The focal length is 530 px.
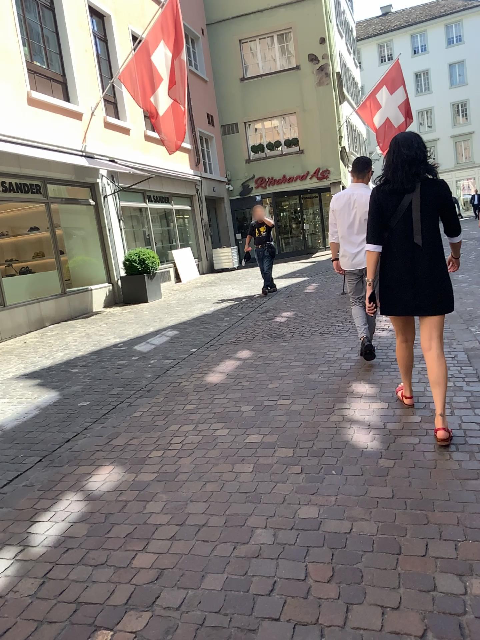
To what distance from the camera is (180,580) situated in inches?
79.8

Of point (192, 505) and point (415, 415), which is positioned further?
point (415, 415)

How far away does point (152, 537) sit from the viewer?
2.35 meters

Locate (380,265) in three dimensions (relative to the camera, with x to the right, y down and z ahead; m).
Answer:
(0.81, -0.31, 3.09)

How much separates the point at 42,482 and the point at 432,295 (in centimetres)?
247

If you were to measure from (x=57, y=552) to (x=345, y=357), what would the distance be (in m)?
3.20

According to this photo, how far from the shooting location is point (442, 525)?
2.20m

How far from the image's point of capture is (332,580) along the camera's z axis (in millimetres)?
1920

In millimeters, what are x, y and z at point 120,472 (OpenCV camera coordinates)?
(-699, 892, 3084)

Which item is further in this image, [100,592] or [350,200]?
[350,200]

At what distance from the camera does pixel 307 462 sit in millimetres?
2887

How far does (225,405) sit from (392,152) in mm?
2136

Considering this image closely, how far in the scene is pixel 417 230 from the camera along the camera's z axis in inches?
116

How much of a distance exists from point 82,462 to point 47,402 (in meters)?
1.59

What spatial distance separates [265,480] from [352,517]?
0.57 metres

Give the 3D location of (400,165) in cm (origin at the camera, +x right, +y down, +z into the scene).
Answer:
(86, -83, 290)

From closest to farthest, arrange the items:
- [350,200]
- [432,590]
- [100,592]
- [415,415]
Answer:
[432,590], [100,592], [415,415], [350,200]

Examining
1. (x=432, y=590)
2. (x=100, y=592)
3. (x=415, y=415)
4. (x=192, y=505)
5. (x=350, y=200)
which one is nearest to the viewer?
(x=432, y=590)

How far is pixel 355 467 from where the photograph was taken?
2773 mm

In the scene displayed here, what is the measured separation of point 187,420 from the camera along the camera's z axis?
150 inches

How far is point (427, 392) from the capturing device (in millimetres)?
3562

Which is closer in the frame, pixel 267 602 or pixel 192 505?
pixel 267 602

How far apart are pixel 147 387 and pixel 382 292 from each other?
2.50m
